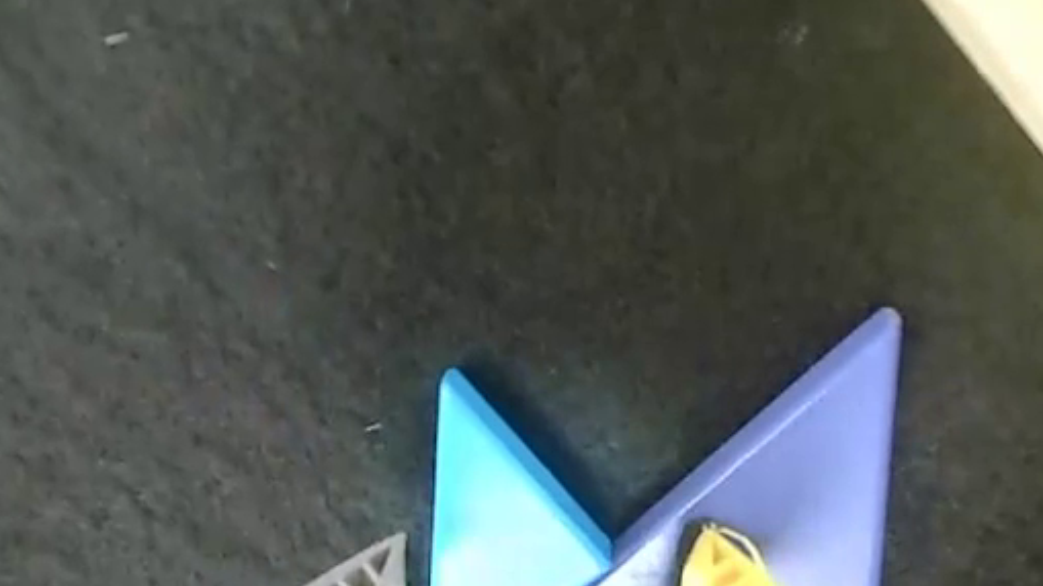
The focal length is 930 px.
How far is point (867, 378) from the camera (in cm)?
10.9
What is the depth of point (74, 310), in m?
0.13
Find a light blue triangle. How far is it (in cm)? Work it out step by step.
Location: (496, 527)
Endpoints: (430, 529), (606, 537)
Span in pixels = √((606 − 430)² + (537 − 529)²) = 176 px
Actual span ≈ 2.3 cm
Distance from the camera = focal length × actual span ÷ span in pixels = 930 × 2.3 ÷ 176 = 12.2 cm
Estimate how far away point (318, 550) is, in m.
0.13
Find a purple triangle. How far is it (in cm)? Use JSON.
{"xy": [814, 484], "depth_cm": 11.4}
